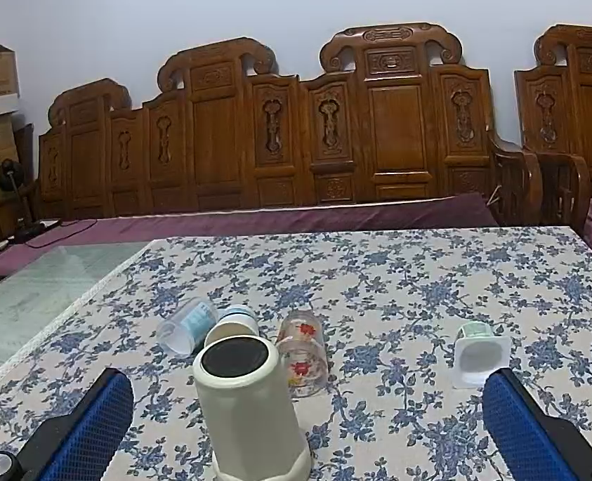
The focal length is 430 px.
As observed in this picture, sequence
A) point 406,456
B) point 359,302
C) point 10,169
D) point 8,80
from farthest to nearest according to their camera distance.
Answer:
point 8,80 > point 10,169 > point 359,302 > point 406,456

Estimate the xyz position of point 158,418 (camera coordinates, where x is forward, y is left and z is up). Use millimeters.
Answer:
(449, 159, -203)

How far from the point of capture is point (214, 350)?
336mm

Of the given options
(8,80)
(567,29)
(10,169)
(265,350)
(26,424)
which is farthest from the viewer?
(8,80)

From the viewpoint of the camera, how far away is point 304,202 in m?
1.618

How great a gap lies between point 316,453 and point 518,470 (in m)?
0.336

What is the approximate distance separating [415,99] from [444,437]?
1330 mm

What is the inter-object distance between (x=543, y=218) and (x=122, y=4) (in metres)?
1.902

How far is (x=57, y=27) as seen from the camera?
1787 mm

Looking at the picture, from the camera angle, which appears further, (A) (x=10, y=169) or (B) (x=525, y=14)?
(A) (x=10, y=169)

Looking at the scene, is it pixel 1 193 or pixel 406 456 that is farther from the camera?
pixel 1 193

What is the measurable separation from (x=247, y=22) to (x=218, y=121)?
429 millimetres

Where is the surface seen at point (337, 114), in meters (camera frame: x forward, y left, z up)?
(1.551, -0.151, 0.468)

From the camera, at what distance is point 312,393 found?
18.47 inches

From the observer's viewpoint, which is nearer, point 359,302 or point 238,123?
point 359,302

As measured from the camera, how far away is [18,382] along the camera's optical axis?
0.524 meters

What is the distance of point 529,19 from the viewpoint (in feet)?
4.234

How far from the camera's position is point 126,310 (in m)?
0.713

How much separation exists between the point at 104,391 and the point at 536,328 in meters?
0.564

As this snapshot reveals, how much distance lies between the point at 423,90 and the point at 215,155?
0.842m

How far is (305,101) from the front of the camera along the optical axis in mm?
1578

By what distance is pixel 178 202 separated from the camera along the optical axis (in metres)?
1.773

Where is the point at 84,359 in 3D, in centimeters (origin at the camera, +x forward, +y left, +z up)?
(57.3, 31.6, -17.4)
